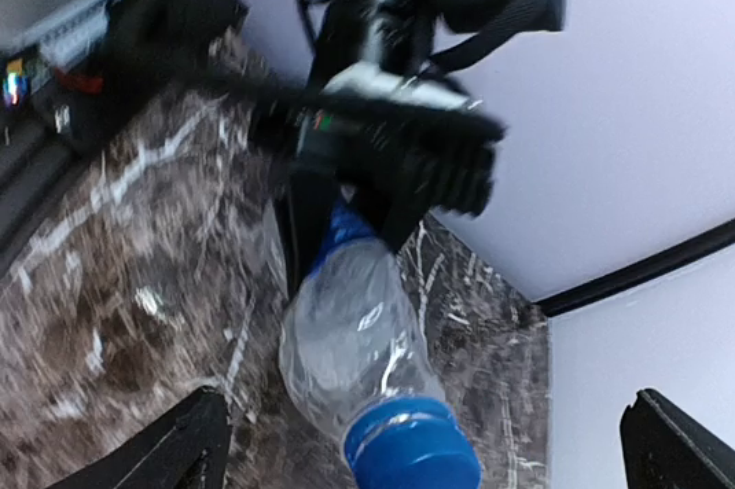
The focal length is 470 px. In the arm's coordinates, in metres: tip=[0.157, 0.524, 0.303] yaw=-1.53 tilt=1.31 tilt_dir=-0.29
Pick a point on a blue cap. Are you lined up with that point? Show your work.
Blue cap: at (410, 456)
Spot straight below the gripper: (403, 426)
Gap right in the picture: about -0.001 m
Gap up in the picture: about -0.007 m
Picture right, in the arm's axes = (cos(yaw), sin(yaw)) = (cos(-1.53), sin(-1.53)) = (0.041, -0.999)
Picture up, in the arm's axes = (-sin(yaw), cos(yaw)) = (0.999, 0.041)
Move = gap right * picture right + gap up * picture up = -0.001 * (0.041, -0.999) + (-0.007) * (0.999, 0.041) = (-0.007, 0.001) m
New position = tip + move = (0.157, 0.524) + (-0.007, 0.001) = (0.150, 0.525) m
Length of the move = sqrt((-0.007)^2 + 0.001^2) = 0.007 m
Lined up (within 0.02 m)? 0.007 < 0.02, so yes
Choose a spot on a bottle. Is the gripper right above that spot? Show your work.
Bottle: at (362, 381)
Spot straight below the gripper: (403, 426)
Gap right in the picture: about 0.003 m
Gap up in the picture: about 0.015 m
Picture right, in the arm's axes = (cos(yaw), sin(yaw)) = (cos(-1.53), sin(-1.53)) = (0.041, -0.999)
Picture up, in the arm's axes = (-sin(yaw), cos(yaw)) = (0.999, 0.041)
Move = gap right * picture right + gap up * picture up = 0.003 * (0.041, -0.999) + 0.015 * (0.999, 0.041) = (0.015, -0.002) m
New position = tip + move = (0.157, 0.524) + (0.015, -0.002) = (0.172, 0.522) m
Length of the move = sqrt(0.015^2 + (-0.002)^2) = 0.015 m
Lined up (within 0.02 m)? 0.015 < 0.02, so yes
